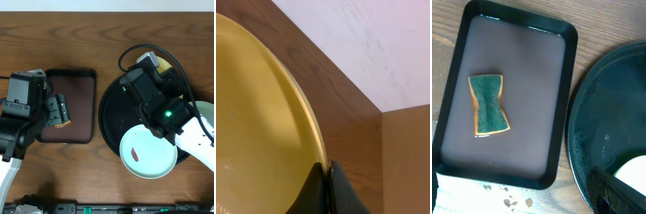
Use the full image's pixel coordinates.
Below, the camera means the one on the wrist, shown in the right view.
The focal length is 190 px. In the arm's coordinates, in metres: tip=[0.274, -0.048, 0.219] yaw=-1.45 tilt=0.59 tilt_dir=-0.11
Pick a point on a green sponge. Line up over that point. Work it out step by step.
Green sponge: pixel (488, 105)
Where the gripper would land: (490, 143)
Error right in the image ≈ -0.004 m
Error up in the image ≈ 0.059 m
Image right, in the arm's axes = (cos(yaw), sin(yaw)) = (cos(-1.45), sin(-1.45)) = (0.121, -0.993)
Image up, in the arm's axes = (-sin(yaw), cos(yaw)) = (0.993, 0.121)
Move = error right × image right + error up × image up = -0.004 × (0.121, -0.993) + 0.059 × (0.993, 0.121) = (0.058, 0.011) m
New position = tip + move = (0.274, -0.048) + (0.058, 0.011) = (0.332, -0.037) m
Length of the move = √(0.058² + 0.011²) = 0.059 m
Lined up already (within 0.02 m)? 0.059 ≥ 0.02, so no
